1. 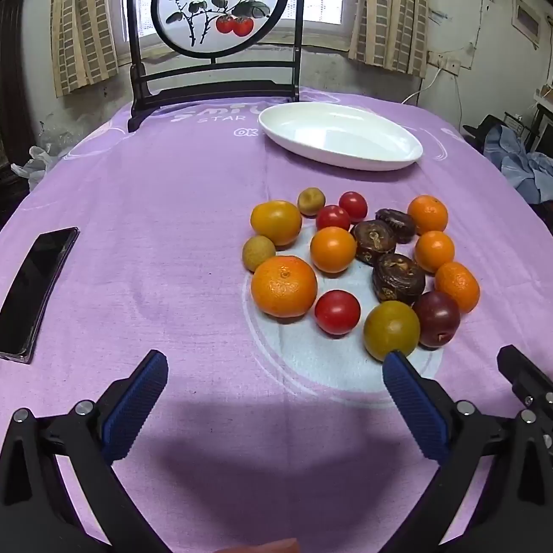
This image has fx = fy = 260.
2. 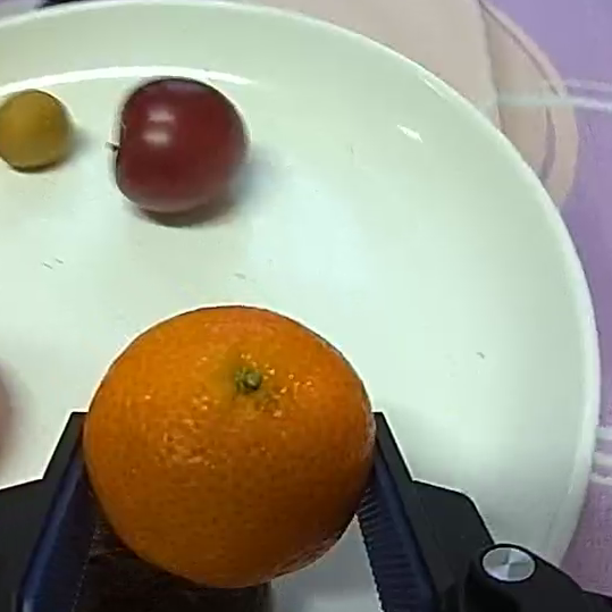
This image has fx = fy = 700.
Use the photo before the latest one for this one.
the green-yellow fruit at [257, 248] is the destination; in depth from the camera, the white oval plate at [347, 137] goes closer
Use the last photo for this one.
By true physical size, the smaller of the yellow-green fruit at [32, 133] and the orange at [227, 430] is the yellow-green fruit.
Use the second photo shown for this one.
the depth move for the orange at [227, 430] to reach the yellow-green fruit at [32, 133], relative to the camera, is farther
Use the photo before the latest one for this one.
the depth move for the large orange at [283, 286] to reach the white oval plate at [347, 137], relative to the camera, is farther
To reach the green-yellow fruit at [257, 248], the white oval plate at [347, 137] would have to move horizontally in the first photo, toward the left.
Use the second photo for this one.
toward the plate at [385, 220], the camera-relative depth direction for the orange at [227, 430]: farther
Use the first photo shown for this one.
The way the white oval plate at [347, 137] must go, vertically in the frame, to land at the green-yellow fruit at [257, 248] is down.
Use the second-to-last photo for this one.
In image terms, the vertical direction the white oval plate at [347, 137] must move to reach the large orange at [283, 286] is down.
